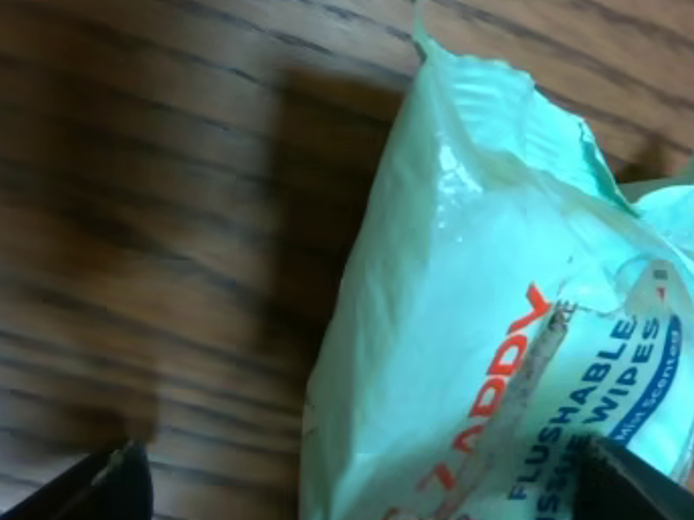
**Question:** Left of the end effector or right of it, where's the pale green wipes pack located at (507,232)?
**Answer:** Right.

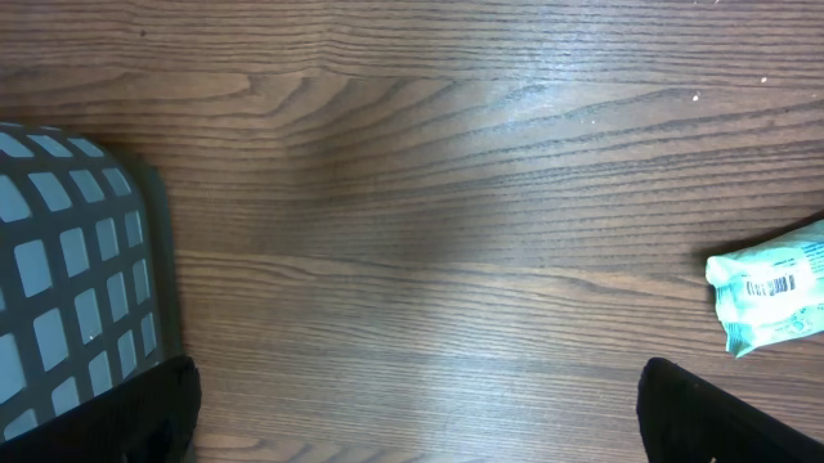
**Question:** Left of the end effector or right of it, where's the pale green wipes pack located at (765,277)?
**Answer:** Right.

